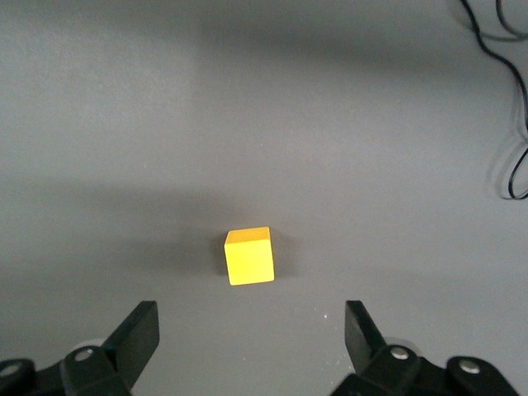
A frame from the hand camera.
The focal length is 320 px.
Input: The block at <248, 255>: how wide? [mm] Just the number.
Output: 52
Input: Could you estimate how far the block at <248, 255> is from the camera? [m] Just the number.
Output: 0.350
